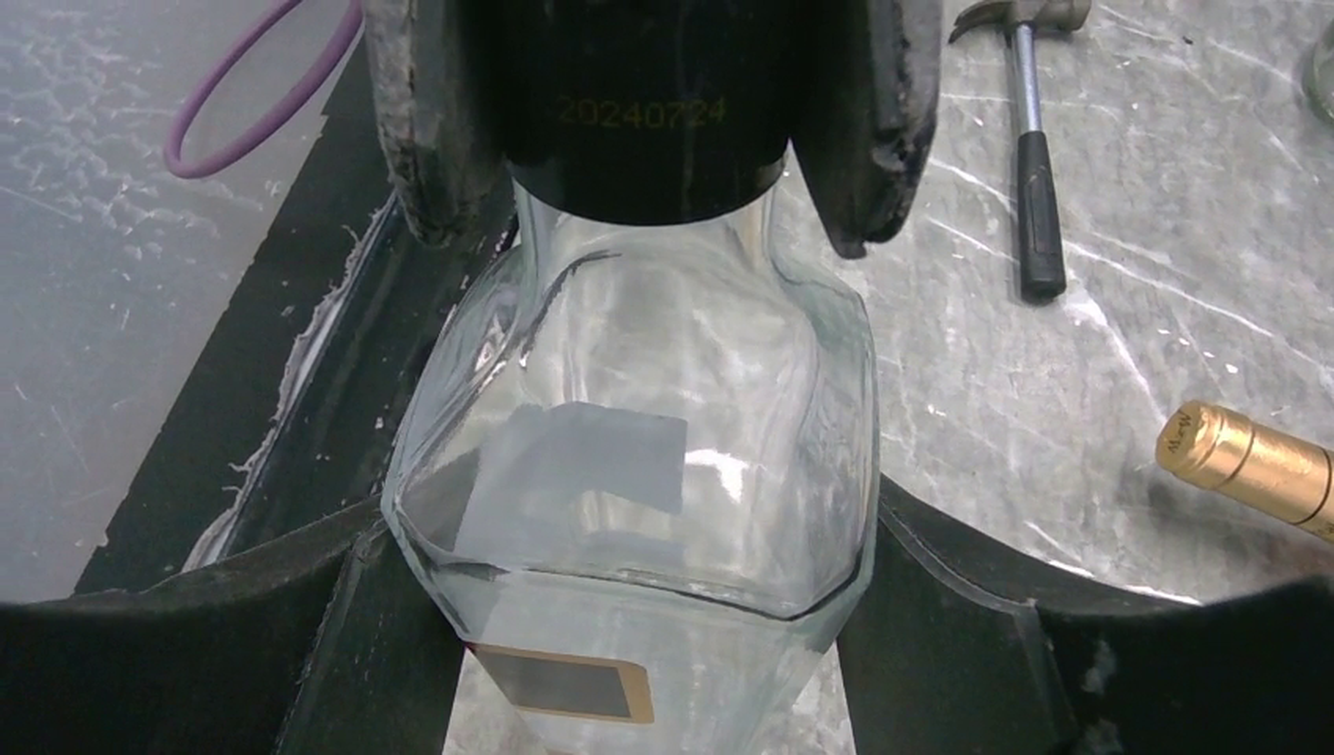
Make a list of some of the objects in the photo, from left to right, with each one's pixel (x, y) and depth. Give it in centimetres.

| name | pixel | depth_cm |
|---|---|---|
| hammer | [1042, 265] | 29.4 |
| gold-capped bottle | [1210, 447] | 22.8 |

